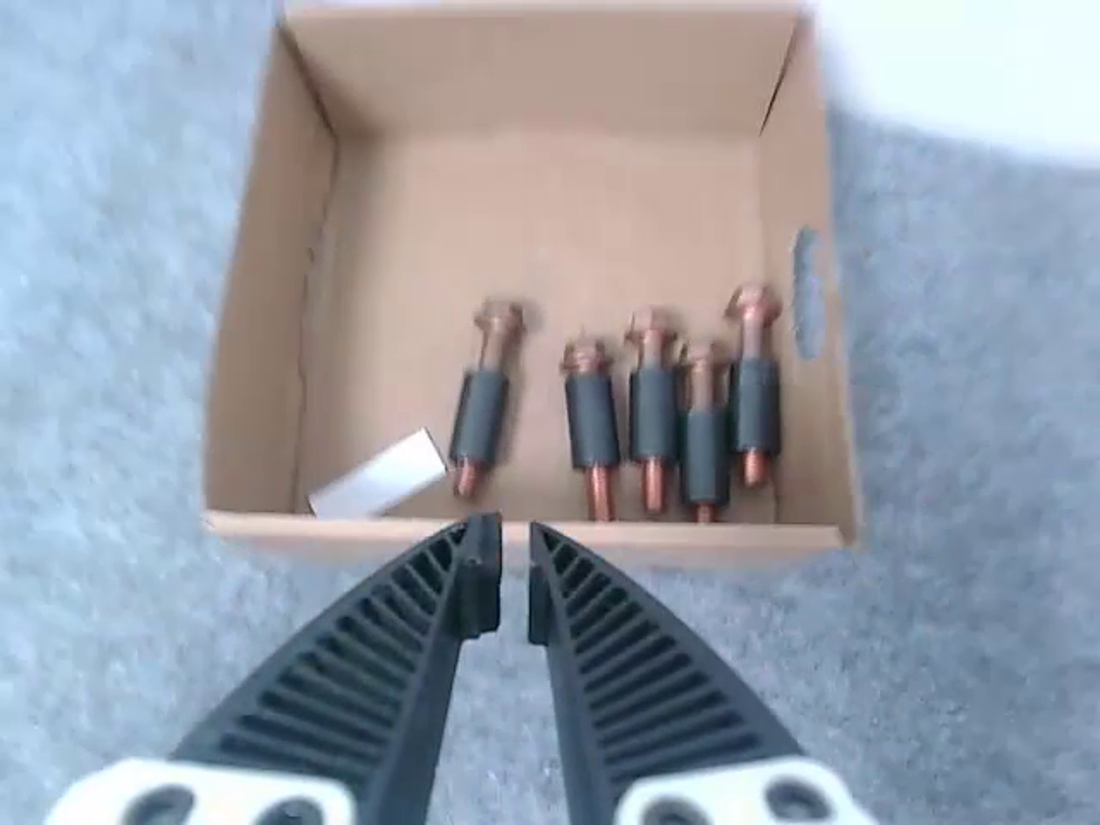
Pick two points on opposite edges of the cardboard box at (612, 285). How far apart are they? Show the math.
Actual size: about 19.6 cm
Edges: (228, 287), (836, 284)
Size in pixels = sqrt((836 - 228)^2 + (287 - 284)^2) = 608 px
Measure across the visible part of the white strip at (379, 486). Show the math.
Actual size: about 1.9 cm
Edges: (365, 462), (391, 505)
Size in pixels = sqrt((391 - 365)^2 + (505 - 462)^2) = 50 px
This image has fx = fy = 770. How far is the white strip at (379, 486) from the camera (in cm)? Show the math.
Depth = focal length * actual size / size in pixels = 770 * 1.9 / 50 = 29.3 cm
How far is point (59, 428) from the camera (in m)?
0.303
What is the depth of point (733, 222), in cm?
32.2
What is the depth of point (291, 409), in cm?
29.1
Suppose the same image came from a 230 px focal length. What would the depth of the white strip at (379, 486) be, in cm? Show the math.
Depth = focal length * actual size / size in pixels = 230 * 1.9 / 50 = 8.7 cm
